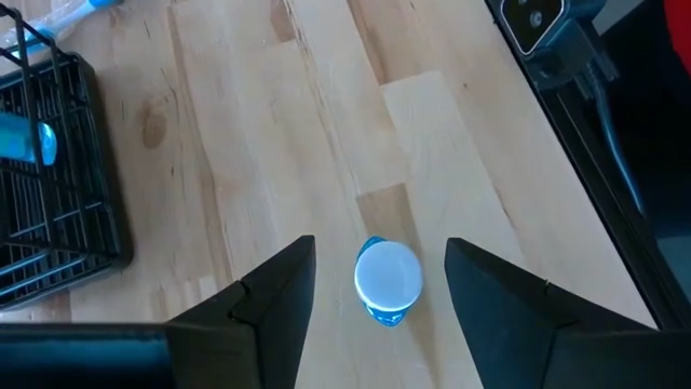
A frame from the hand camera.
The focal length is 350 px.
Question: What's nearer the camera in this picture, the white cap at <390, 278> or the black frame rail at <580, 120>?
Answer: the white cap

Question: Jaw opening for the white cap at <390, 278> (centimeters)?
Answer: 2.2 centimeters

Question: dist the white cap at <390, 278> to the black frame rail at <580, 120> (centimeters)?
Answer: 18.7 centimeters

